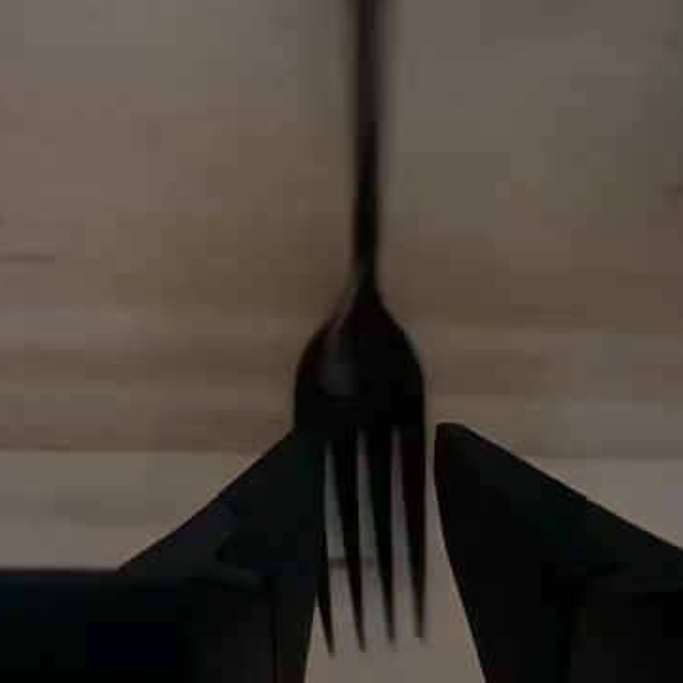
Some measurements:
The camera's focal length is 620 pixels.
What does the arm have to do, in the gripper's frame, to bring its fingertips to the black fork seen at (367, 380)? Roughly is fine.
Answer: Left by 4 millimetres, up by 10 millimetres and forward by 9 millimetres
